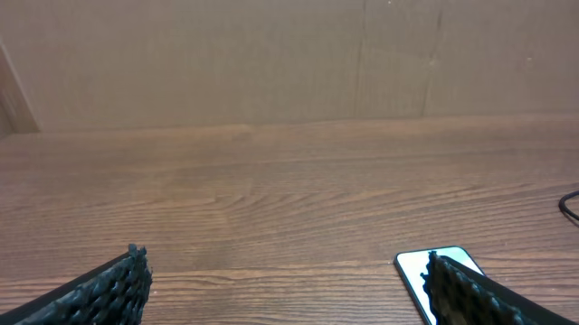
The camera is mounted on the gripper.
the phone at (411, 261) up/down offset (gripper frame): 14.5 cm down
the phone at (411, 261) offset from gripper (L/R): 12.1 cm right
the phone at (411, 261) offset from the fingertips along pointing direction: 14.9 cm
